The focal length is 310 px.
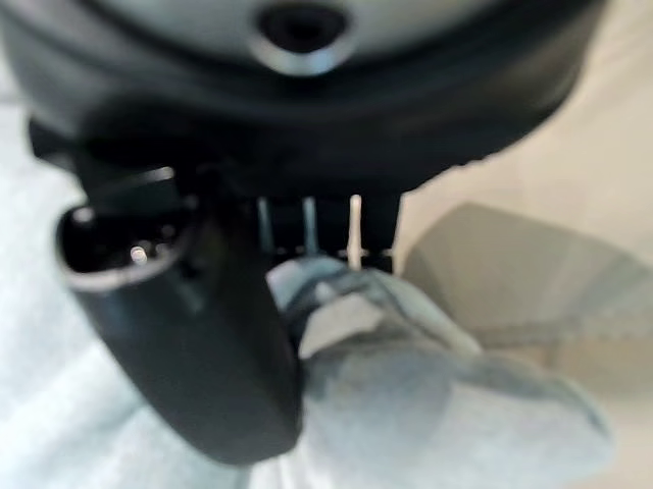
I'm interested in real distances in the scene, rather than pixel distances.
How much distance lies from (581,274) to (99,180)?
14.9 centimetres

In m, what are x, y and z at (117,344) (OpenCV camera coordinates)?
(-0.048, 0.021, 0.071)

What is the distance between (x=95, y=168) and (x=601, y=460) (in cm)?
17.2

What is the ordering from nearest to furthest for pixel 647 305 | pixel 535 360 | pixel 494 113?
pixel 494 113, pixel 647 305, pixel 535 360

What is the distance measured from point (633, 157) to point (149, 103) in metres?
0.149

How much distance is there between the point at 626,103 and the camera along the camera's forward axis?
4.32 inches

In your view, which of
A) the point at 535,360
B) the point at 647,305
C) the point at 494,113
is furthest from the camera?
the point at 535,360

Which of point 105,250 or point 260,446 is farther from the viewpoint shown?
point 260,446

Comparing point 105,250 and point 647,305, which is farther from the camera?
point 647,305

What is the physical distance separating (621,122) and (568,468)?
0.125m

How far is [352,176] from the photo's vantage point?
0.072m

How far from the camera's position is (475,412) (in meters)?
0.113

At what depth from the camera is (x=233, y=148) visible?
0.062m

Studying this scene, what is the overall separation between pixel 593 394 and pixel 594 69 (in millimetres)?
122

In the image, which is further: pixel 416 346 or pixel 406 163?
pixel 416 346

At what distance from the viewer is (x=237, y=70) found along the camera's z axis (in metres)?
0.048

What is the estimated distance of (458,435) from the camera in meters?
0.114

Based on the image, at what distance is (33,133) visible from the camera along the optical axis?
5.7cm

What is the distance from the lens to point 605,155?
112 millimetres

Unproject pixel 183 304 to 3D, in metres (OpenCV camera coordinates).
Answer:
(-0.032, 0.011, 0.069)

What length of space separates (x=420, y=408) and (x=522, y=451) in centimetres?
4.0

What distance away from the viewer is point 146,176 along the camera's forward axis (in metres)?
0.064

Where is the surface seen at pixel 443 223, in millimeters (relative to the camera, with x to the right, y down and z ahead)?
(59, -16, 153)
